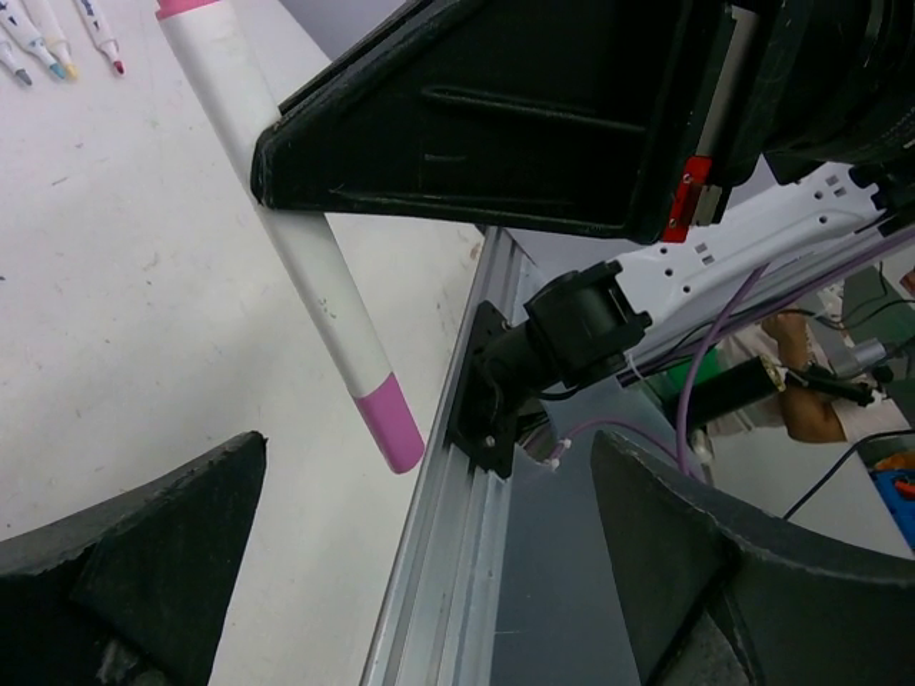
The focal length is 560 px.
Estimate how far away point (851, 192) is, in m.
0.41
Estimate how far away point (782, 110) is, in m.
0.14
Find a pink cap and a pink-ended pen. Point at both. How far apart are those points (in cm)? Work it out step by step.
Pink cap: pixel (386, 413), depth ≈ 14.0 cm
Pink-ended pen: pixel (202, 29), depth ≈ 9.4 cm
Offset across the image ≈ 7.5 cm
Depth offset = 14.0 - 9.4 = 4.6 cm
Distance = sqrt(offset across the image^2 + depth offset^2) = sqrt(7.5^2 + 4.6^2) = 8.8 cm
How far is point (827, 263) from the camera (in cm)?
61.1
